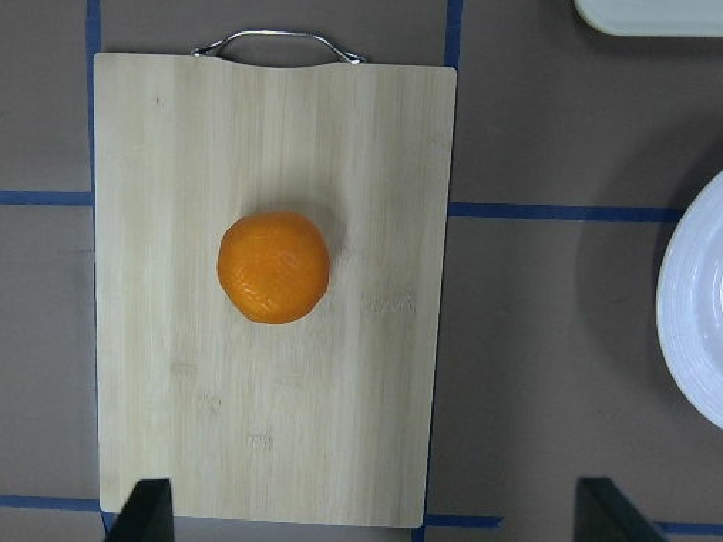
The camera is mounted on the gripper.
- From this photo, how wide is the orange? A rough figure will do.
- ~3 inches
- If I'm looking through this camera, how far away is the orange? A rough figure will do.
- ~15 inches
